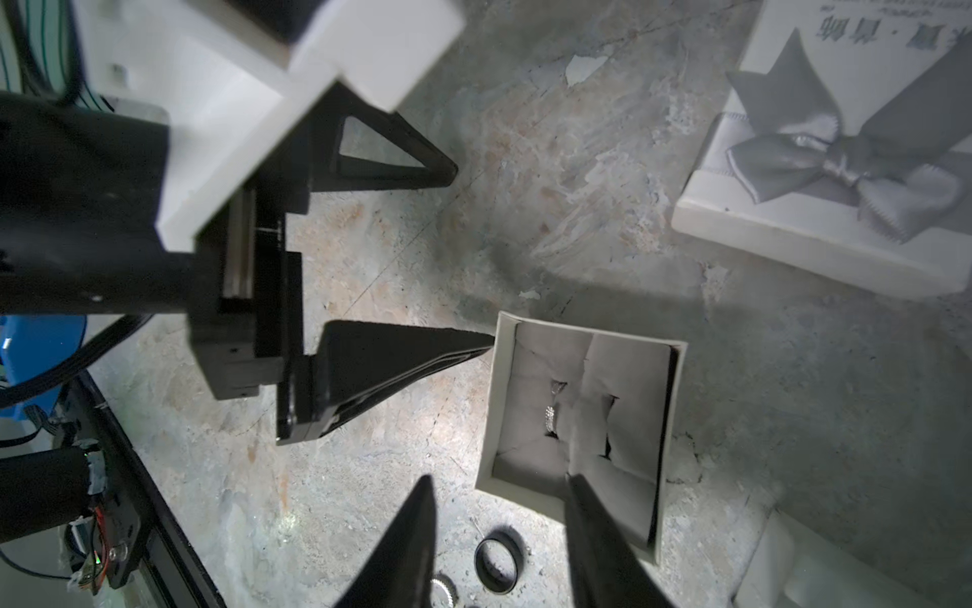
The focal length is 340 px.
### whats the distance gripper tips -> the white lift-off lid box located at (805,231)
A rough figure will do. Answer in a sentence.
The distance separating the white lift-off lid box located at (805,231) from the fingertips is 12 cm.

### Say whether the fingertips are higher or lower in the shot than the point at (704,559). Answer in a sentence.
The fingertips are higher in the shot.

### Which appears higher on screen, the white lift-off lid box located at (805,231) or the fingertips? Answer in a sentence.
In the picture, the white lift-off lid box located at (805,231) appears higher than the fingertips.

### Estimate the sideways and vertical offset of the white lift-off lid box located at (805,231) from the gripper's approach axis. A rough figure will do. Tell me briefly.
Shift 9 cm to the right and 6 cm up.

